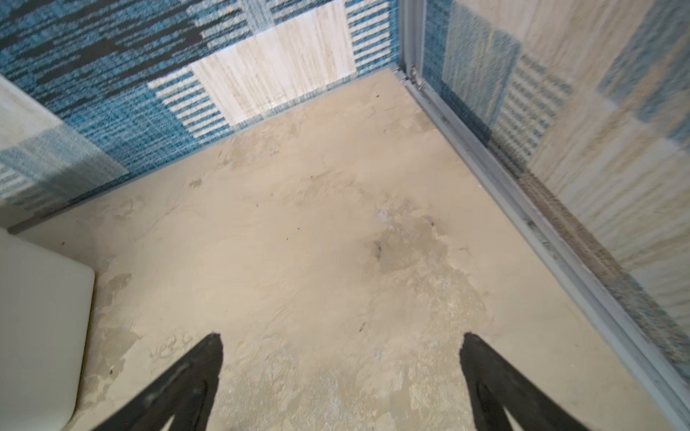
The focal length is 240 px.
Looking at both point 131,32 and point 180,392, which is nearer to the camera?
point 180,392

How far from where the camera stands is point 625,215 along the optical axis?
217mm

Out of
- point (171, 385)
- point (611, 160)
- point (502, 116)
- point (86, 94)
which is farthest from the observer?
point (86, 94)

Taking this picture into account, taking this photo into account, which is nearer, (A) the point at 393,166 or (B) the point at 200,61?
(A) the point at 393,166

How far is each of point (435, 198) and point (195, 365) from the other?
27.6cm

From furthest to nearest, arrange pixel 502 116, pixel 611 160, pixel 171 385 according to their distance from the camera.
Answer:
pixel 502 116, pixel 611 160, pixel 171 385

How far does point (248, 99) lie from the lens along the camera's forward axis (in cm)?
43.2

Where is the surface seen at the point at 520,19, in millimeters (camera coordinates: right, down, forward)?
(173, -182, 242)

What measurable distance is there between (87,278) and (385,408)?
1.341ft

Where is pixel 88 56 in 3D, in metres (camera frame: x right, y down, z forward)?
(-0.349, -0.202, 0.325)

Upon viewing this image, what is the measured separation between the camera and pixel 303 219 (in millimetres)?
320

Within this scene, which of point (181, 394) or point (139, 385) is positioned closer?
point (181, 394)

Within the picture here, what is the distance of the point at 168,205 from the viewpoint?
37.8cm

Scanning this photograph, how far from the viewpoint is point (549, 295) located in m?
0.229

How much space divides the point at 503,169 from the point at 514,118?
0.234 ft

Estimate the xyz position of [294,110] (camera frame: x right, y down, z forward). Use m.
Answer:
(-0.089, -0.174, 0.427)

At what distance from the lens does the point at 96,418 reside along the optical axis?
0.256 meters

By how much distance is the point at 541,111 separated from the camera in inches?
10.19

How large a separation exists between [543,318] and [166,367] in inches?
14.95

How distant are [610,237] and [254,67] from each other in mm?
499

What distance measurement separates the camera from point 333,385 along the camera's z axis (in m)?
0.231

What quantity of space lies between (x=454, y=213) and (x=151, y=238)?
41.4 centimetres

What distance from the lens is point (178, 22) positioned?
328mm
